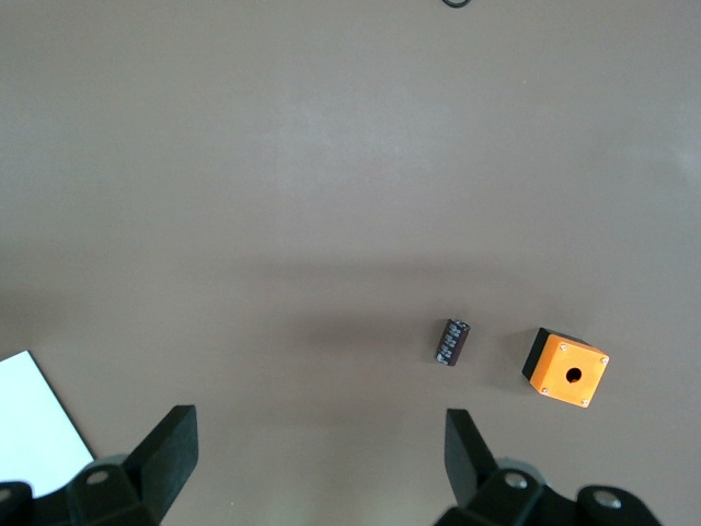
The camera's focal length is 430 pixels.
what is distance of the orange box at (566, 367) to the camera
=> approximately 55.6 centimetres
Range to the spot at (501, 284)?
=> approximately 60.1 centimetres
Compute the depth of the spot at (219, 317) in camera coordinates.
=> approximately 61.6 centimetres
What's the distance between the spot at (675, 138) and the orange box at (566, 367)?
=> approximately 34.0 centimetres
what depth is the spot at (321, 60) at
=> approximately 55.4 centimetres
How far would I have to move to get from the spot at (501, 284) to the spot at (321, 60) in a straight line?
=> approximately 39.1 centimetres
